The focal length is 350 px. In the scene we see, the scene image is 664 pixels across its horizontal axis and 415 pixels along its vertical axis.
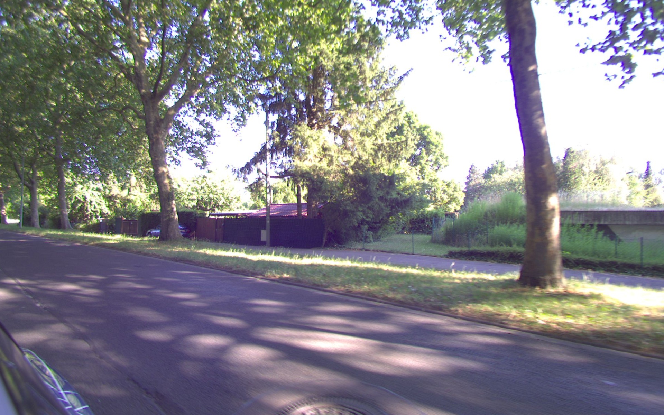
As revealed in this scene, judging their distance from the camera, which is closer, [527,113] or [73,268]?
[527,113]

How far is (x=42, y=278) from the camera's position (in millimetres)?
7996

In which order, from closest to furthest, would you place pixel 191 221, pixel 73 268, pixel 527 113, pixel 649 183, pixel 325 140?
pixel 527 113
pixel 73 268
pixel 325 140
pixel 191 221
pixel 649 183

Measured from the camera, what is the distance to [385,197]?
1795cm

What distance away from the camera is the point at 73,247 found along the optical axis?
1521 centimetres

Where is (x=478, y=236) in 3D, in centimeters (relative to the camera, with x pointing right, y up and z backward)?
(779, -152, -1773)

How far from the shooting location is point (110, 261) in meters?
11.1

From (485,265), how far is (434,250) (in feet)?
17.9

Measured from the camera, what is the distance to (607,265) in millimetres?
10726

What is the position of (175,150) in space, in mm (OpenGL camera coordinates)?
(-10531, 3782, -24011)

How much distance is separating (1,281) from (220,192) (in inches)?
1006

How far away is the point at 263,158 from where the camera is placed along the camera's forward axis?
21.0m

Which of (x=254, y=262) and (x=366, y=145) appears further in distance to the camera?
(x=366, y=145)

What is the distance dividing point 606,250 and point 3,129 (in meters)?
38.4

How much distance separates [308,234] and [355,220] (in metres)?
2.73

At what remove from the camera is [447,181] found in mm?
39401

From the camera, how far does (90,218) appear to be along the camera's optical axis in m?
43.9

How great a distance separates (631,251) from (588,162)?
58.8m

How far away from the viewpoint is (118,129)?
21.2 meters

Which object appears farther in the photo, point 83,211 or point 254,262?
point 83,211

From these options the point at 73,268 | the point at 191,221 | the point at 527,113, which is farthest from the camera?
the point at 191,221

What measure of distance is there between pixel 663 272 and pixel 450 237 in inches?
372

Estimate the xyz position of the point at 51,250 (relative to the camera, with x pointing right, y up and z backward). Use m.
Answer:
(-11.43, -1.77, -14.32)
